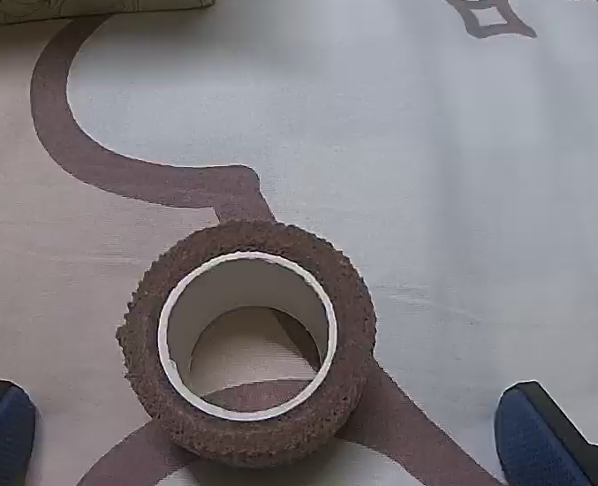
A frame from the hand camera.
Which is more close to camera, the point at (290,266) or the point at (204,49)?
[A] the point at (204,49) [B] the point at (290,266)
B
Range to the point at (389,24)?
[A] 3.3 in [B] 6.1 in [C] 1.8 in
B
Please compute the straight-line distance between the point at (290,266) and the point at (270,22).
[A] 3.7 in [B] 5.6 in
A
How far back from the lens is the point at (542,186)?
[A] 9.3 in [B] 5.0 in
B
